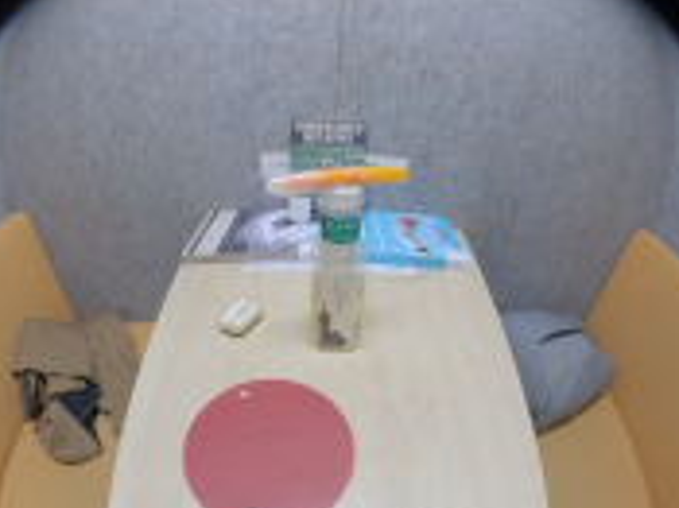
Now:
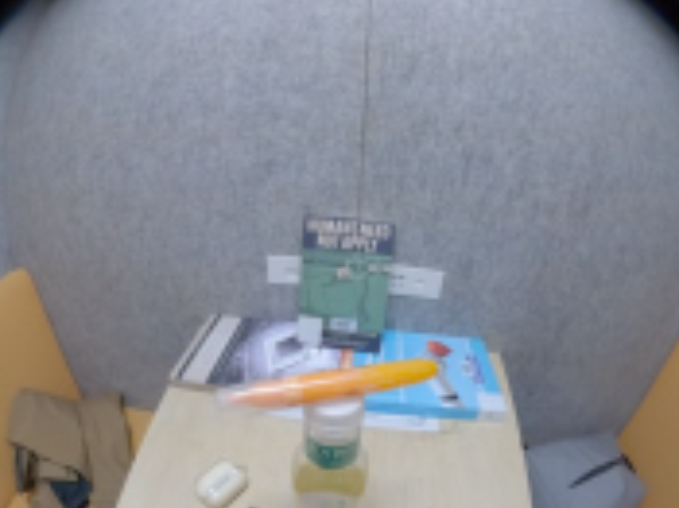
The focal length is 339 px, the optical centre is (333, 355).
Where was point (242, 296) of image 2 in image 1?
[238, 191]
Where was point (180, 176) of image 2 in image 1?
[184, 98]
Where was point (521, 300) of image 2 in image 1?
[476, 184]
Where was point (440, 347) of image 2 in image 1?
[409, 220]
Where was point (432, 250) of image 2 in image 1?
[398, 143]
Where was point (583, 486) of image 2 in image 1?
[552, 344]
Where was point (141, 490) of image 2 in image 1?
[168, 338]
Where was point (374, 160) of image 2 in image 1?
[348, 77]
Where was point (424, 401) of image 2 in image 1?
[401, 251]
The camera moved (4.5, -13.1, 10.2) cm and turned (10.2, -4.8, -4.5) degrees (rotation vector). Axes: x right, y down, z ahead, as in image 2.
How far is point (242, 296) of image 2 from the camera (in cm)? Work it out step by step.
Match in image 1: (238, 191)
Lens distortion: too large to triangulate
Depth ≈ 60.2 cm
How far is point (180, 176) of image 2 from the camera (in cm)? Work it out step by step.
Match in image 1: (184, 98)
Lens distortion: too large to triangulate
Depth ≈ 47.3 cm
